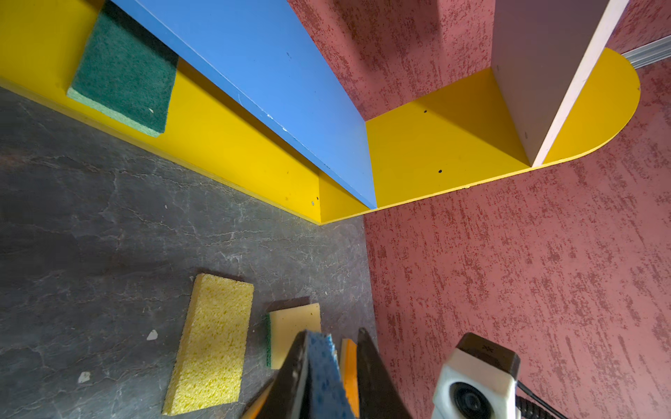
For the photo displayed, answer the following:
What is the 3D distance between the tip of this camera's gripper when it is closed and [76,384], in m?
0.222

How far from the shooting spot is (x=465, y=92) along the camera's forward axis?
440 mm

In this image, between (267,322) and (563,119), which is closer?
(563,119)

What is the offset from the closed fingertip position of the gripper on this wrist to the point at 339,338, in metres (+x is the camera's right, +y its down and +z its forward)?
(0.016, 0.211, 0.414)

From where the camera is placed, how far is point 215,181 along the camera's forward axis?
32.5cm

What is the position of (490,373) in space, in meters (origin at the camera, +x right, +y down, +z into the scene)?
(0.085, 0.083, 0.127)

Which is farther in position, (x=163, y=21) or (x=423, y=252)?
(x=423, y=252)

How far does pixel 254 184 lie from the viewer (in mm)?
371

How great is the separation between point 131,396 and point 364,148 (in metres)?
0.454

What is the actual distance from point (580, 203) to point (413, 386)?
628 mm

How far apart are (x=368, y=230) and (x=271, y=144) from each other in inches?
20.39

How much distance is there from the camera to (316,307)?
425 millimetres

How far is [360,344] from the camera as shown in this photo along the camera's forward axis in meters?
0.084

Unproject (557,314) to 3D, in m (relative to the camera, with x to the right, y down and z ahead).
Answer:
(0.538, 0.238, 0.563)

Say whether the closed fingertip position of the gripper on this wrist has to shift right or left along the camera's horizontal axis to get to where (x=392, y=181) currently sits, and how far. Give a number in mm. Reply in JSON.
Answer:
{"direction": "right", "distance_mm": 119}

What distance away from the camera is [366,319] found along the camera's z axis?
648 mm

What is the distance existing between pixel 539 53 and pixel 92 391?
1.684 ft

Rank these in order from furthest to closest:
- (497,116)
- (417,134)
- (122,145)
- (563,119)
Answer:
(417,134) > (497,116) > (563,119) > (122,145)

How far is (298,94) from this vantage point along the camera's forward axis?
0.284 m

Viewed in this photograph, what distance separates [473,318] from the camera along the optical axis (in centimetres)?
64.0

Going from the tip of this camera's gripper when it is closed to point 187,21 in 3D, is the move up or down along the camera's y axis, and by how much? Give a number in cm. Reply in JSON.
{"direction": "up", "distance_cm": 17.3}

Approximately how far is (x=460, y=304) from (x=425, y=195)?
0.407 meters

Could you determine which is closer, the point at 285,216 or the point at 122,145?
the point at 122,145

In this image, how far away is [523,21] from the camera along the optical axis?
0.276 meters

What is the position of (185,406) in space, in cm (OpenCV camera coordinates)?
(-13.9, 17.5, 22.2)

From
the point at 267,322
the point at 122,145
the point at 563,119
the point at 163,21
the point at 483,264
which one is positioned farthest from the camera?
the point at 483,264

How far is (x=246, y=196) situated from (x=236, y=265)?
10.1 centimetres
